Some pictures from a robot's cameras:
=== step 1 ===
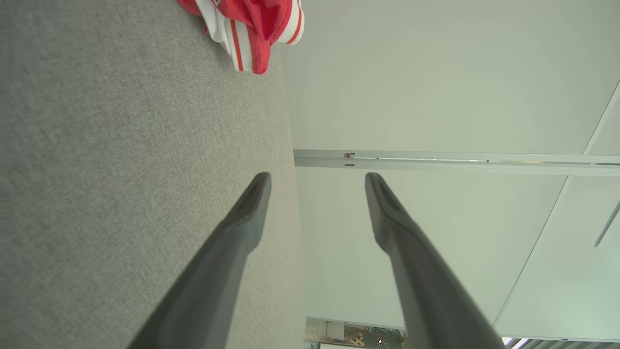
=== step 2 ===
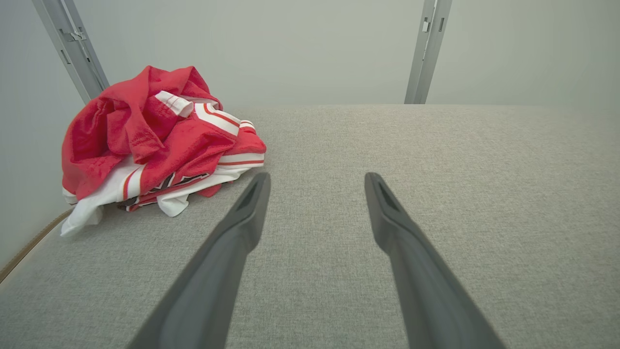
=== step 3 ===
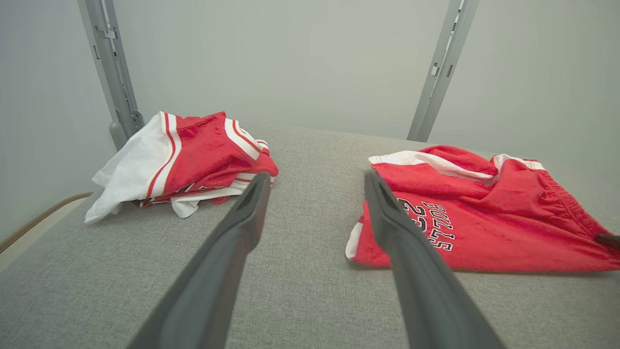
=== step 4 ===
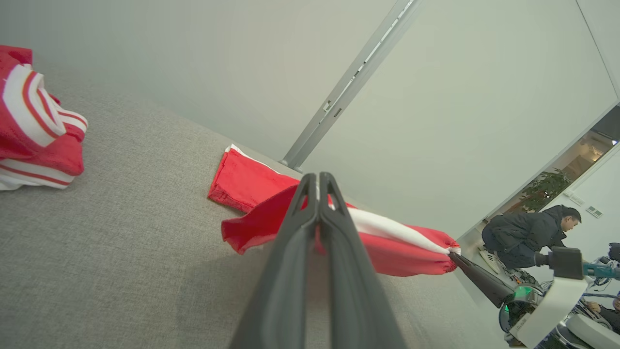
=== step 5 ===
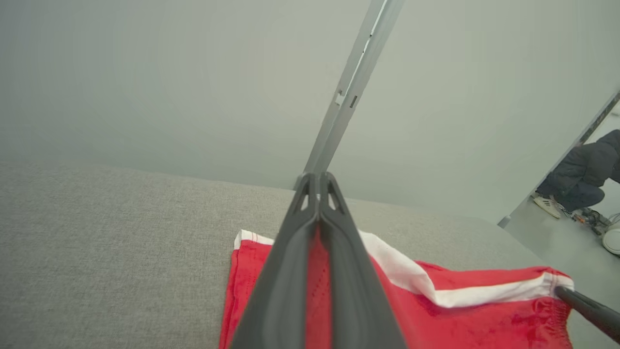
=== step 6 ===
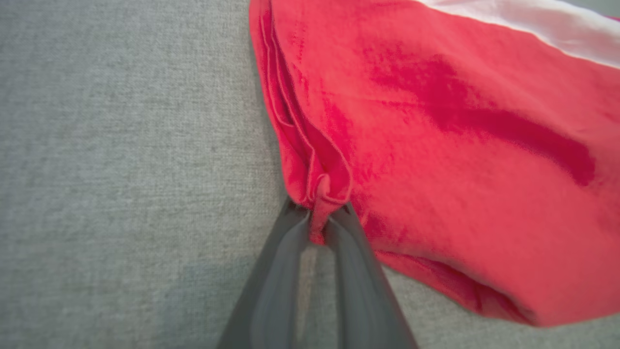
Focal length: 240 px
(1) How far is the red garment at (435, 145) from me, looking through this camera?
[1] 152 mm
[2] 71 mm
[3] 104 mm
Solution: [3] 104 mm
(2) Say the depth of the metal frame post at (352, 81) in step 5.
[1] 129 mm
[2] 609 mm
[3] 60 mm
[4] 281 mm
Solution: [2] 609 mm
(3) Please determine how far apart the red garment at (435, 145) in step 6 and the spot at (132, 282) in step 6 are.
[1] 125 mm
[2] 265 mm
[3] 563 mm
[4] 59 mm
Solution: [1] 125 mm
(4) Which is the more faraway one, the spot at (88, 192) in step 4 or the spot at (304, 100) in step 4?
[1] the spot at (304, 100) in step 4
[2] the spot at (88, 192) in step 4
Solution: [1] the spot at (304, 100) in step 4
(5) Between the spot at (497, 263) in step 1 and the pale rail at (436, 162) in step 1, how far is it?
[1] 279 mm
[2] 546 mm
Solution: [2] 546 mm
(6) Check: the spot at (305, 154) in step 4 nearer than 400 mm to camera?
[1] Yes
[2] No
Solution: [2] No
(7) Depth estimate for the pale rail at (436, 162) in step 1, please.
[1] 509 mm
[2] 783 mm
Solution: [2] 783 mm
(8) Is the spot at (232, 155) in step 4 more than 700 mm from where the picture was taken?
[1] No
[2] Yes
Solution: [1] No
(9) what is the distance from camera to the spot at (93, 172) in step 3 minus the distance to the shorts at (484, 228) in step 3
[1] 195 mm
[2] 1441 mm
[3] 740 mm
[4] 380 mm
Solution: [4] 380 mm
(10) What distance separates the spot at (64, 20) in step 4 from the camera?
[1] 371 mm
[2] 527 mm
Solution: [2] 527 mm
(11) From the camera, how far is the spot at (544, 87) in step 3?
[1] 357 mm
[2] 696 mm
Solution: [2] 696 mm
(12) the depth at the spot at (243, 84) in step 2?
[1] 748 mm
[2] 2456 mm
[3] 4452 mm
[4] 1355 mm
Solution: [1] 748 mm
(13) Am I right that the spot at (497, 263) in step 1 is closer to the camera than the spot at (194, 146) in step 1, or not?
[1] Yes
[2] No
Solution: [2] No
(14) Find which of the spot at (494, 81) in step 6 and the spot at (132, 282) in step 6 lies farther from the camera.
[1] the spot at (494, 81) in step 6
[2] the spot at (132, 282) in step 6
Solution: [1] the spot at (494, 81) in step 6
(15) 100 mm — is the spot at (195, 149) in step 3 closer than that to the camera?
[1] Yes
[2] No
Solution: [2] No
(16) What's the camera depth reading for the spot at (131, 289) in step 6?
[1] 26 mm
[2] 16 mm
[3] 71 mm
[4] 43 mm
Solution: [3] 71 mm
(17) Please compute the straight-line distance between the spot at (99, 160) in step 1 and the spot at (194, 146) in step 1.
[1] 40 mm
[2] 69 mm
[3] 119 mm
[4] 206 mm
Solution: [2] 69 mm
